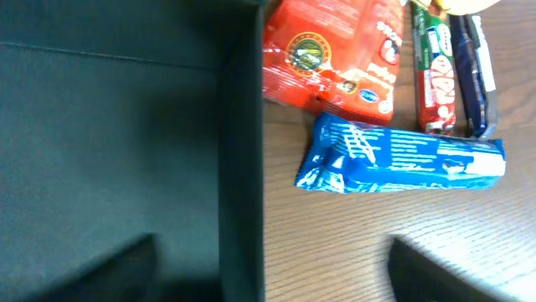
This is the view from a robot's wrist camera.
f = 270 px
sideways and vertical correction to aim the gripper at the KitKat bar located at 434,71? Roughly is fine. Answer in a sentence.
The lateral and vertical move bringing the gripper in line with the KitKat bar located at 434,71 is 139 mm to the right and 32 mm up.
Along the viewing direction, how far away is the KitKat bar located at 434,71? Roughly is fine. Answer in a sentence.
Looking through the camera, the KitKat bar located at 434,71 is about 228 mm away.
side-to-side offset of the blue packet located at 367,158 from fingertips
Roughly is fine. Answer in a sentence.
Lining my fingers up with the blue packet located at 367,158 takes a sideways move of 62 mm to the right.
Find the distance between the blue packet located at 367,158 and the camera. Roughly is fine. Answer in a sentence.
From the lens, the blue packet located at 367,158 is about 172 mm away.
